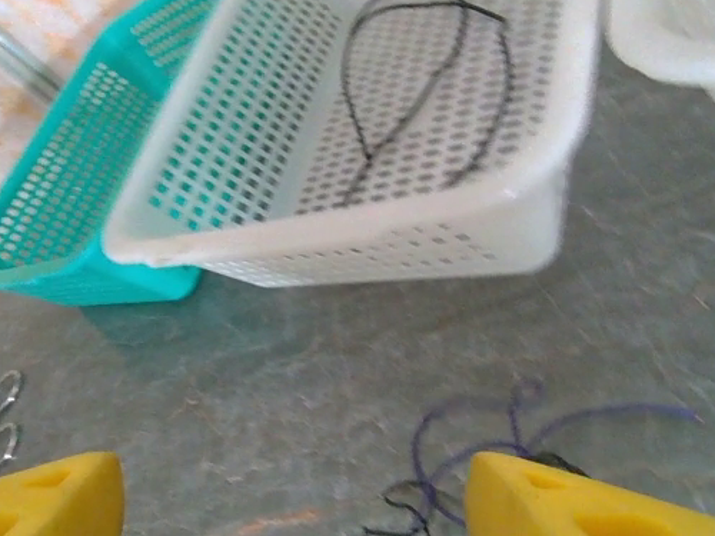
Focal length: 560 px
tcp to the white basket at column 250, row 157 along the approach axis, how far
Give it in mm. No need to be exact. Digits only.
324
Side offset from my fingertips to the white basket at column 250, row 157 in mm? No need to be exact.
left 31
